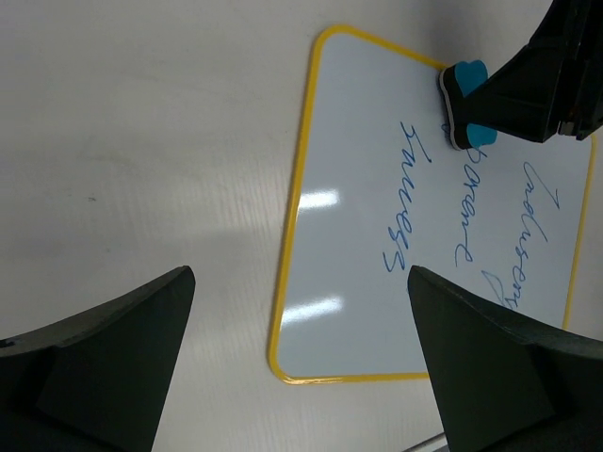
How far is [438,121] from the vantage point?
0.32 meters

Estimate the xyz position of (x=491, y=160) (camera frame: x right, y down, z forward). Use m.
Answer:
(0.175, -0.067, 0.343)

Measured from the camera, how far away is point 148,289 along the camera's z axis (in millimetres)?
115

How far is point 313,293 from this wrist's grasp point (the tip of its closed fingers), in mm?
141

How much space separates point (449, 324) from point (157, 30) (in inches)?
9.51

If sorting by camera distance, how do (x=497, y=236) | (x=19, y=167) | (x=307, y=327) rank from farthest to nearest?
(x=497, y=236)
(x=307, y=327)
(x=19, y=167)

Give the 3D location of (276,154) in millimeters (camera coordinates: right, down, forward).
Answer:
(-20, -55, 266)

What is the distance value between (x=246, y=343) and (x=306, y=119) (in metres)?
0.17

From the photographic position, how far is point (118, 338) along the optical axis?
0.09 m

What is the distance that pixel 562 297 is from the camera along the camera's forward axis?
39.4 centimetres

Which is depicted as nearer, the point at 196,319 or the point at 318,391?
the point at 196,319

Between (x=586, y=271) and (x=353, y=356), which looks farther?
(x=586, y=271)

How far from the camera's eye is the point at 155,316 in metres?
0.11

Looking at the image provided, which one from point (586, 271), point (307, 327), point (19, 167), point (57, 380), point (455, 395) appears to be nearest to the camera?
point (57, 380)

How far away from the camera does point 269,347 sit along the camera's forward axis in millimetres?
277

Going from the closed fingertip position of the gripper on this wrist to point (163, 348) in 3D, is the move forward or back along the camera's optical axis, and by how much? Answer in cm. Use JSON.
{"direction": "back", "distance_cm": 3.1}

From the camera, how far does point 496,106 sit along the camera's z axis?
0.28 m

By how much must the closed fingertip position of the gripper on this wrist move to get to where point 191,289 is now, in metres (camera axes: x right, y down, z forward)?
(-0.043, 0.006, -0.002)

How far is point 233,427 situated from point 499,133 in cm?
34.5

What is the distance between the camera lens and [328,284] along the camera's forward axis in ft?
0.95

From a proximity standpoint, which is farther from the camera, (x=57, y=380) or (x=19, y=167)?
(x=19, y=167)

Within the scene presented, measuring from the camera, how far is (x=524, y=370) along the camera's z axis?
0.07m

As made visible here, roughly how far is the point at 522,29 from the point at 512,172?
5.32 inches

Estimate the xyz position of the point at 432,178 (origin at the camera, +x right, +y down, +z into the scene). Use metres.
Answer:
(0.111, -0.046, 0.318)

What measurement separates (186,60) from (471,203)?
0.27 m

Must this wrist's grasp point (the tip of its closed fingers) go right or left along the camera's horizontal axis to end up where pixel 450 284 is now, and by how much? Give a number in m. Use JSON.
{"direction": "right", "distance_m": 0.049}

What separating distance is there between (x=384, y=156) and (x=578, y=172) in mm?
242
